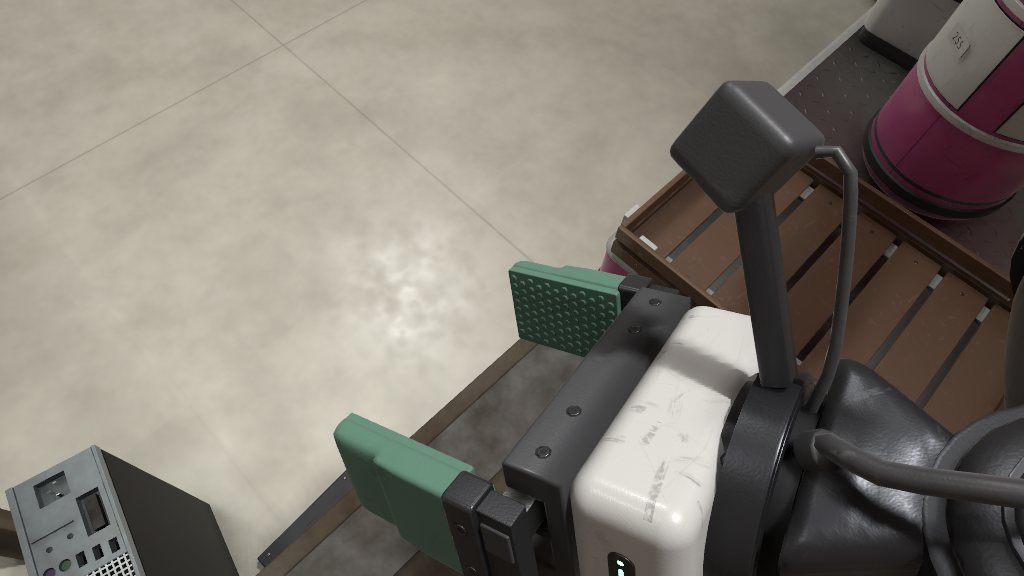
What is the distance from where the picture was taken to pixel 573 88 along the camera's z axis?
141.8 cm

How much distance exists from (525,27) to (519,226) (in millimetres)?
574

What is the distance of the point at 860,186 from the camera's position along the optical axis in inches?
36.37

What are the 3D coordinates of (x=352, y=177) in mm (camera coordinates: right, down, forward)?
(-319, -221, 1269)

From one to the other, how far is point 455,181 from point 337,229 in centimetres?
25.1

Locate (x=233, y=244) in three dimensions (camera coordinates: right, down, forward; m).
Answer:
(-0.518, -0.081, 1.181)

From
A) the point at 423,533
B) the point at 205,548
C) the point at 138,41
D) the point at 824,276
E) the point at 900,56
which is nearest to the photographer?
the point at 423,533

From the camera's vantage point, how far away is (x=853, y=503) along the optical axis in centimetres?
15.2

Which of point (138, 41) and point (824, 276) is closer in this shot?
point (824, 276)

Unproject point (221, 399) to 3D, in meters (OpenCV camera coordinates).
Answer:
(-0.475, 0.182, 1.036)

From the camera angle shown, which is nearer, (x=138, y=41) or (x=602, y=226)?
(x=602, y=226)

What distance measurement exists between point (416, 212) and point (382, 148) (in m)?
0.18

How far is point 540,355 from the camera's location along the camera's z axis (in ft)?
1.64

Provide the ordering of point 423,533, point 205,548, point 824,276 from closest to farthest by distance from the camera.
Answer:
1. point 423,533
2. point 205,548
3. point 824,276

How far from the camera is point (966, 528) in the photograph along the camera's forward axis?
138mm

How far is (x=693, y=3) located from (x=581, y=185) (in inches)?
25.99

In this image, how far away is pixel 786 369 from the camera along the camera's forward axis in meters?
0.17

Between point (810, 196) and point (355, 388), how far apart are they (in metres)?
0.78

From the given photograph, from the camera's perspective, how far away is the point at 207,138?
130.0 centimetres

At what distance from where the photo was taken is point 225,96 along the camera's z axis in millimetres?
1359

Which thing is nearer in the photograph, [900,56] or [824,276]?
[824,276]

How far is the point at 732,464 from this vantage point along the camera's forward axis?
164 mm

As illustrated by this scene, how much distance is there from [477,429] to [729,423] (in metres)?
0.31
